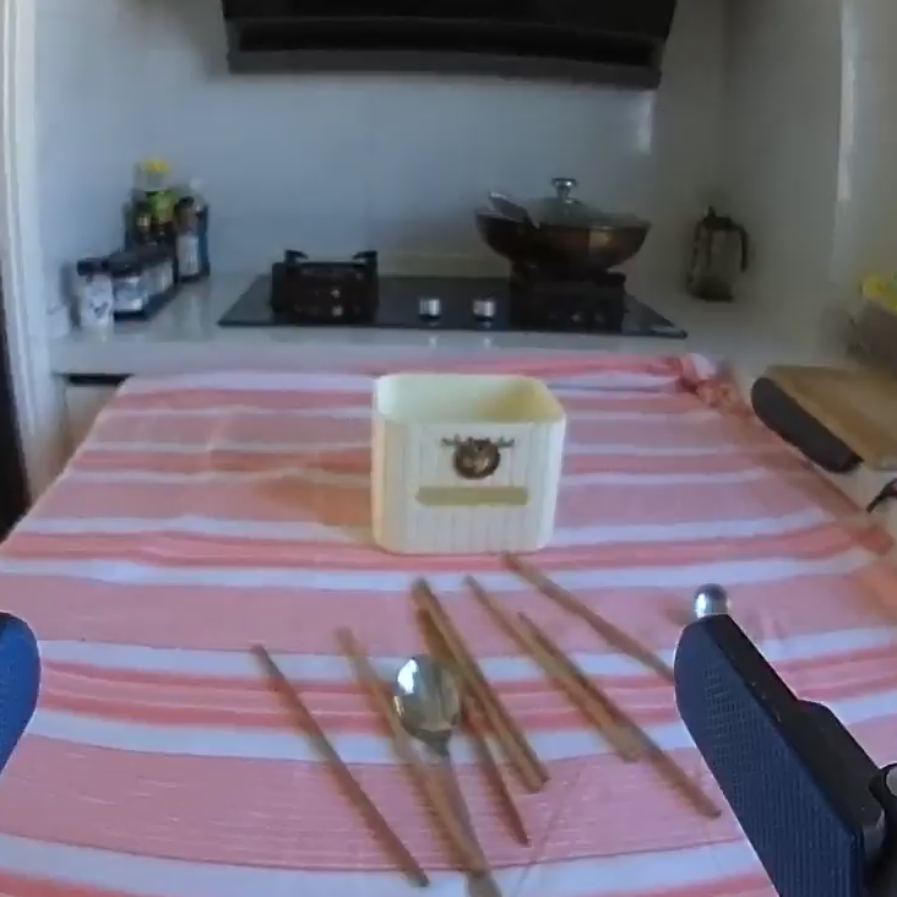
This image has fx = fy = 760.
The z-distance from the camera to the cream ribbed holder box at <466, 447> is 616 millimeters.
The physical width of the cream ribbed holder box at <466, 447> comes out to 160 millimeters.
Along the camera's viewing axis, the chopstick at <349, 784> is 402 millimeters out.
